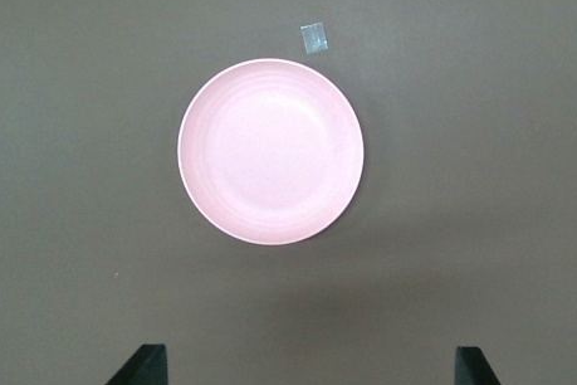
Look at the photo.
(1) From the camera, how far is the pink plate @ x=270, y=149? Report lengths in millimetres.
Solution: 531 mm
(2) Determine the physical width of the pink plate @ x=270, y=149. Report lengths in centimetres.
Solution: 19.4 cm
